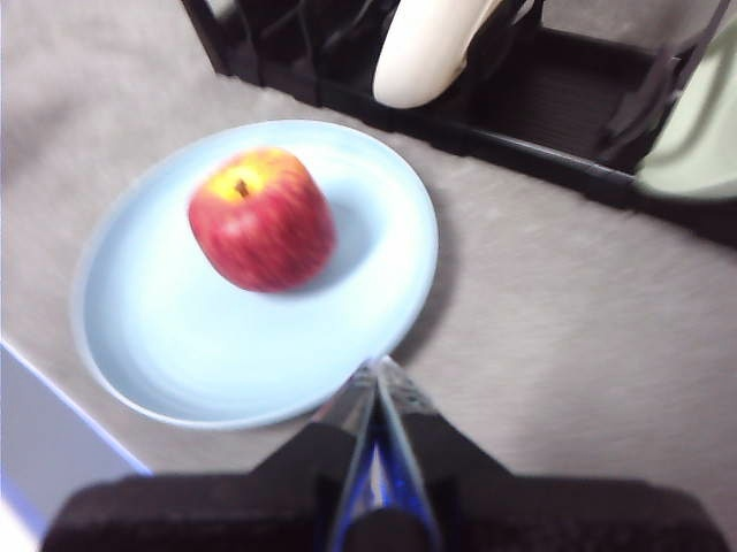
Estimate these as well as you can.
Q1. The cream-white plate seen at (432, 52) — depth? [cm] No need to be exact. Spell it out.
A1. twenty-four centimetres

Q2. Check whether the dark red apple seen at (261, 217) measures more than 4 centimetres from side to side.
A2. yes

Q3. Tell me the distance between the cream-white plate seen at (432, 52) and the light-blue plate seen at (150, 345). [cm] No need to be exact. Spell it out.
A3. twenty-one centimetres

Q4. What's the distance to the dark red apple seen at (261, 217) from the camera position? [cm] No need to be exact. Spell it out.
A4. twenty-four centimetres

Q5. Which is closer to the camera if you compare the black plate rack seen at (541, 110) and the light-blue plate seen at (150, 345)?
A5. the light-blue plate

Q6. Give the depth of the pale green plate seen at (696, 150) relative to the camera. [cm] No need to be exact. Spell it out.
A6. twenty-eight centimetres

